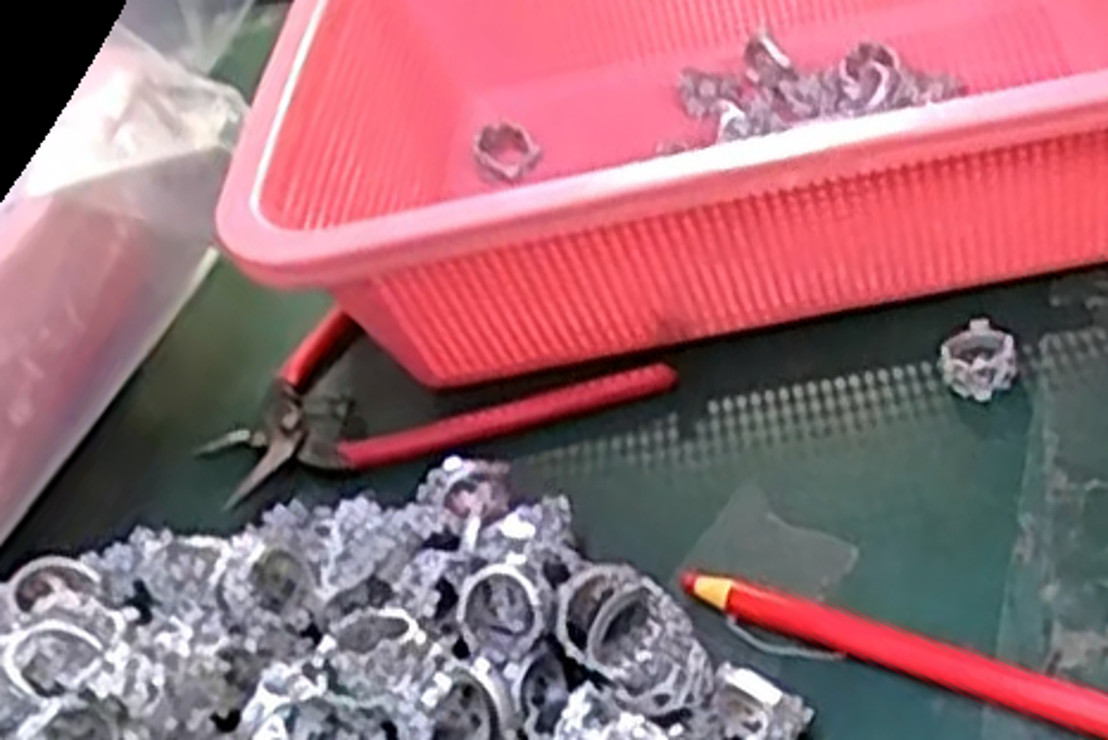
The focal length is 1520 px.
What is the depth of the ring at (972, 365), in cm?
44.4
